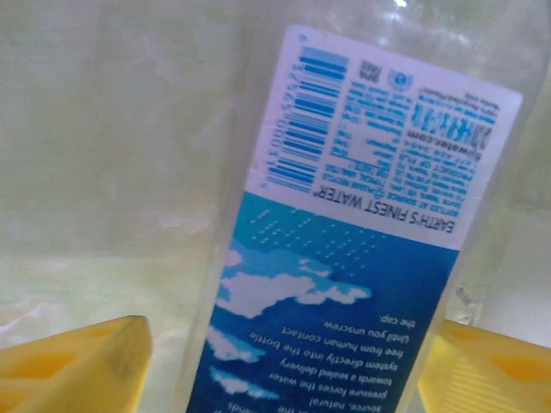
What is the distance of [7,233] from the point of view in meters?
0.11

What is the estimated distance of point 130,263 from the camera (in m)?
0.12

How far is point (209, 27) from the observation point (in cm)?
10.0

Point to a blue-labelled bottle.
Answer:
(343, 283)

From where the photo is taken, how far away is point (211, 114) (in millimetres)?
106

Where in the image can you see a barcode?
(301, 120)

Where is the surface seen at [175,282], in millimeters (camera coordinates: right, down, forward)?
(-35, 27, 118)

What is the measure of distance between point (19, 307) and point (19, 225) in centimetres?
3.1

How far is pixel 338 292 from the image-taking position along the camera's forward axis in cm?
6.3

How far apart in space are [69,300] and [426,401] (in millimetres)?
118

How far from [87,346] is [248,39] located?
0.09 meters

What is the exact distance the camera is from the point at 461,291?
0.12 m

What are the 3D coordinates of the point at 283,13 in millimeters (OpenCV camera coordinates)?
(2, -57, 100)

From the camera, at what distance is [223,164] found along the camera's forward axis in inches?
4.29

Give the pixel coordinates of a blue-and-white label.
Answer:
(362, 224)

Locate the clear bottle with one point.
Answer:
(257, 102)

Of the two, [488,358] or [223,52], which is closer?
[488,358]

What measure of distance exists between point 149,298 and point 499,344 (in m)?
0.10

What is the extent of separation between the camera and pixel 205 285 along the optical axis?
118 mm

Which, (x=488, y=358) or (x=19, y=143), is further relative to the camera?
(x=19, y=143)

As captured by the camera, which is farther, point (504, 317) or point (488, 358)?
point (504, 317)
